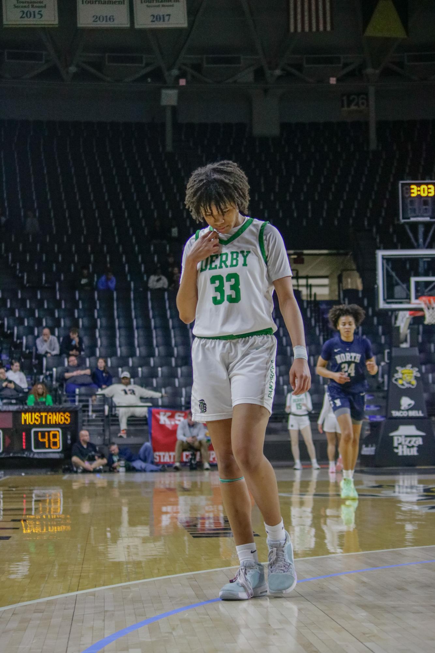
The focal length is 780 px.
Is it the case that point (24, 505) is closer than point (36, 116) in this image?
Yes

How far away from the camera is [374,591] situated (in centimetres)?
346

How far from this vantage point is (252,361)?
11.6ft

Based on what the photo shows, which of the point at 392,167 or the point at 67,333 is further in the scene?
the point at 392,167

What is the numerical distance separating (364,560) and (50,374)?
1295 cm

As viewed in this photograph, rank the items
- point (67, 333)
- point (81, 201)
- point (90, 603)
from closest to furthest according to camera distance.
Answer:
point (90, 603) < point (67, 333) < point (81, 201)

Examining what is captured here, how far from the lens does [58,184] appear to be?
82.4ft

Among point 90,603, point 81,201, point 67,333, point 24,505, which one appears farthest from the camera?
point 81,201

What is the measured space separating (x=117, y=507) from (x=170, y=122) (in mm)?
20791

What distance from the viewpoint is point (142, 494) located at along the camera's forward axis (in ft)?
29.1

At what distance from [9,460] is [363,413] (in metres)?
7.30

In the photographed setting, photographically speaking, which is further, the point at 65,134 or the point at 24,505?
the point at 65,134

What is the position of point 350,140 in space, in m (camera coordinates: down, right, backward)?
(-6.36, 4.56, -26.84)

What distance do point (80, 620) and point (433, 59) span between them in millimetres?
25974

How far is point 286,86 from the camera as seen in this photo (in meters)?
26.4

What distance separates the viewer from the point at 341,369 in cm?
800

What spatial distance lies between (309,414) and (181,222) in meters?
9.32

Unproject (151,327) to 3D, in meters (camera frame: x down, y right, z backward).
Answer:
(0.02, -1.62, -19.34)

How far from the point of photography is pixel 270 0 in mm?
23516

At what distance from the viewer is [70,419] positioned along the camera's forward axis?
44.4 feet

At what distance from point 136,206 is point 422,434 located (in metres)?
14.1

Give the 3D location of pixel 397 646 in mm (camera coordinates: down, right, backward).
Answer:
(1047, 588, -2562)

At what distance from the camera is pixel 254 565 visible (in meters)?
3.52
